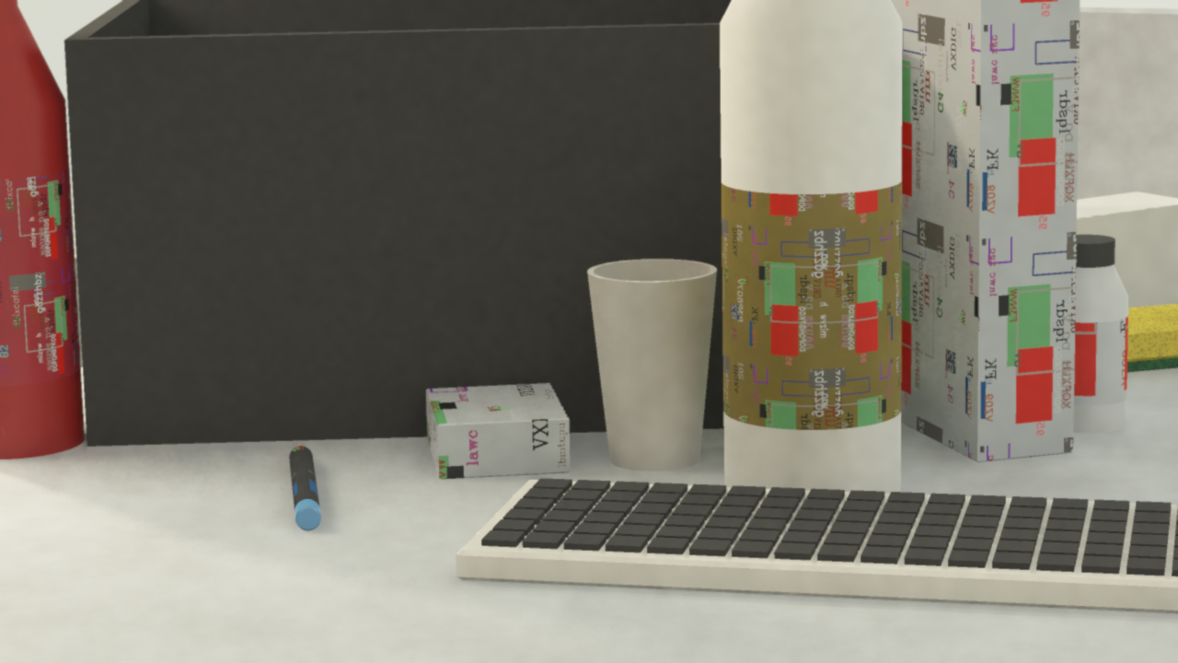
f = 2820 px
In camera coordinates, the keyboard at x=834, y=544 has a depth of 1.2 m.
In camera coordinates, the box at x=497, y=431 has a depth of 1.4 m.
In camera coordinates, the cup at x=653, y=358 has a depth of 1.4 m.
In camera coordinates, the marker at x=305, y=488 has a depth of 1.4 m.
In camera coordinates, point x=181, y=69 has a depth of 1.5 m.
In camera coordinates, point x=176, y=123 has a depth of 1.5 m.
